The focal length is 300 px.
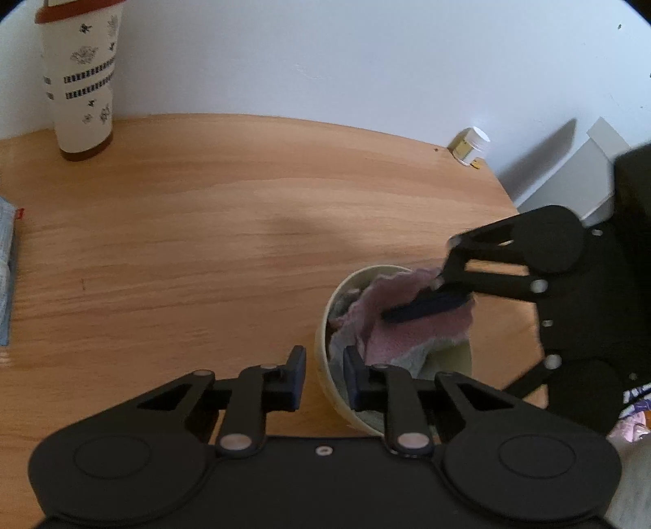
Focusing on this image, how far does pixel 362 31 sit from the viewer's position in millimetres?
269

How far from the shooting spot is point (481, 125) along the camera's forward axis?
1.506 ft

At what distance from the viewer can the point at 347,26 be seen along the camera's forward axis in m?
0.259

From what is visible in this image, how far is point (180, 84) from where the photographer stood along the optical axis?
268 mm

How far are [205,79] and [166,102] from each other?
0.177ft

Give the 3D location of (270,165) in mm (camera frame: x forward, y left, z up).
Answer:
(313, 57, 121)

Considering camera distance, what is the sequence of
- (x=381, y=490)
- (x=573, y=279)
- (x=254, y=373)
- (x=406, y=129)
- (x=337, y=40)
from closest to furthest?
(x=381, y=490), (x=254, y=373), (x=573, y=279), (x=337, y=40), (x=406, y=129)

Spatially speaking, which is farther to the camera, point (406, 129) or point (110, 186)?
point (406, 129)

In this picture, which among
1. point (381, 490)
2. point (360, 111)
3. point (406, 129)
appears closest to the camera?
point (381, 490)

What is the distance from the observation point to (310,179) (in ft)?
1.065

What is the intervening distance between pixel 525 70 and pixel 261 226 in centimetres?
50.2

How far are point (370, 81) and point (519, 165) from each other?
1.605ft

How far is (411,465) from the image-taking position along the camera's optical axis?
0.172 feet

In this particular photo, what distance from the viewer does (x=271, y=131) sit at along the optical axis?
34.2cm

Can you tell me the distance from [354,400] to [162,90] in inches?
14.11

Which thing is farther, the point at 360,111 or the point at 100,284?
the point at 360,111

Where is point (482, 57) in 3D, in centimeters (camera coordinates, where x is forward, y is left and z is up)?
(31.9, -23.3, 32.3)

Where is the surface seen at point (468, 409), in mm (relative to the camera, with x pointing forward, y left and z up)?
(71, -39, -35)

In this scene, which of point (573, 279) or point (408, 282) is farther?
point (408, 282)

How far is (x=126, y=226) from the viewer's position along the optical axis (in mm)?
218

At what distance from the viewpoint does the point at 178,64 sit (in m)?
0.243

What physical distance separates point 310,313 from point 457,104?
0.413m

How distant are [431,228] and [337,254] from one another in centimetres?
14.8
